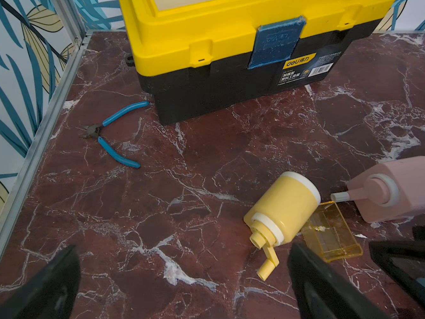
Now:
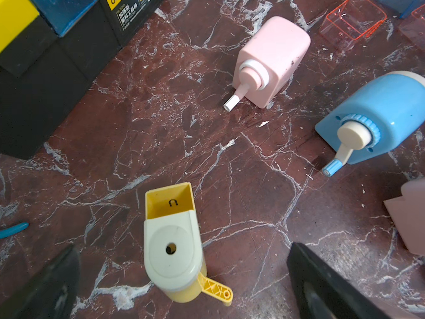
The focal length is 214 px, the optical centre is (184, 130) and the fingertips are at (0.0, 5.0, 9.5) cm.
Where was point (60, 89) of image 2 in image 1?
[215, 97]
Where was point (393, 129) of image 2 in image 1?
out of view
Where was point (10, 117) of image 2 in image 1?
[183, 95]
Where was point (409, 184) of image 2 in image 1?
out of view
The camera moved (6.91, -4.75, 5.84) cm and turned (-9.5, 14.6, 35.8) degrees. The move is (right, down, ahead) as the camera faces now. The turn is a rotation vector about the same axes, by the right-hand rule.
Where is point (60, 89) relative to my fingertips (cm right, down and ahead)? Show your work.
Match in image 1: (215, 97)
Lens distortion: small
With the camera's turn undone = (215, 97) rotated by (9.5, -14.6, -35.8) degrees = (126, 65)
Disparity in x = 126 - 60 = 66 px
Pixels from centre = 126 - 184 = -58 px
Depth = (focal length * move right - pixels from centre * move ahead) / disparity = (214 * 6.91 - (-58) * 5.84) / 66 = (1478.74 - (-338.72)) / 66 = 1817.46 / 66 = 27.5 cm
Right of the camera ~ -16.0 cm
Down from the camera ~ -5.0 cm
Offset = (right, down, depth) - fingertips = (-16.0, -5.0, 27.5) - (0.0, 5.0, 9.5) = (-16.0, -10.0, 18.0) cm
Between the fingers? no
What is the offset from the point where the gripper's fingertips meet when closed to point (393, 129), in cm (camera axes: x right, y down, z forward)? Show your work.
Match in image 1: out of view, so can't triangulate
Depth ~ 18.6 cm
Right of the camera = (x - centre x) * depth / focal length = (393 - 184) * 18.6 / 214 = 18.2 cm
Down from the camera = (y - centre y) * depth / focal length = (129 - 130) * 18.6 / 214 = -0.1 cm
Offset = (right, down, depth) - fingertips = (18.2, -0.1, 18.6) - (0.0, 5.0, 9.5) = (18.2, -5.1, 9.1) cm
Between the fingers? no
